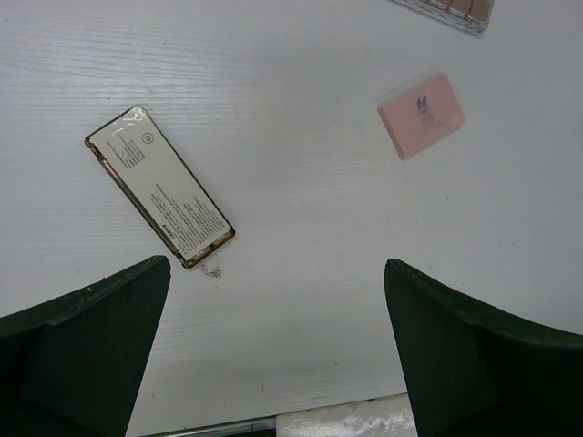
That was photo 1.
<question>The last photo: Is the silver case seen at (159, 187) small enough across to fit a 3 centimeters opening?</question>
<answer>no</answer>
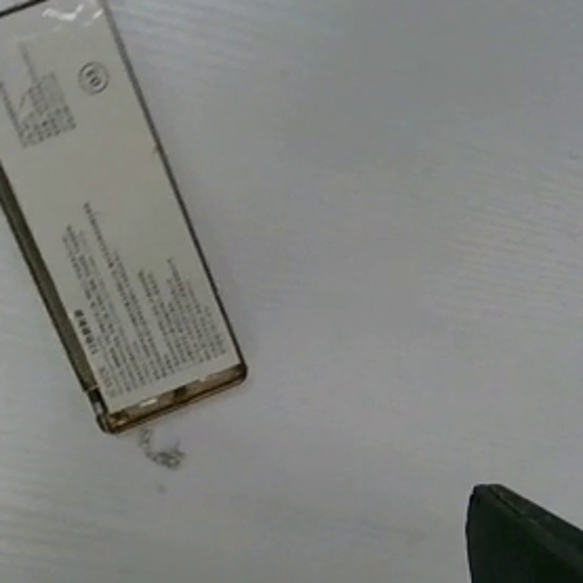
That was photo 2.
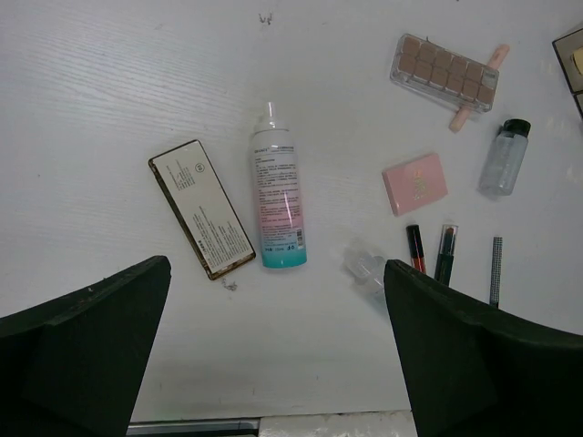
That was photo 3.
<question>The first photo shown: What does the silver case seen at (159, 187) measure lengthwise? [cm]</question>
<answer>13 centimeters</answer>
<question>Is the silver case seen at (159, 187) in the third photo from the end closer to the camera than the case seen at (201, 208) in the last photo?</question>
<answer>yes</answer>
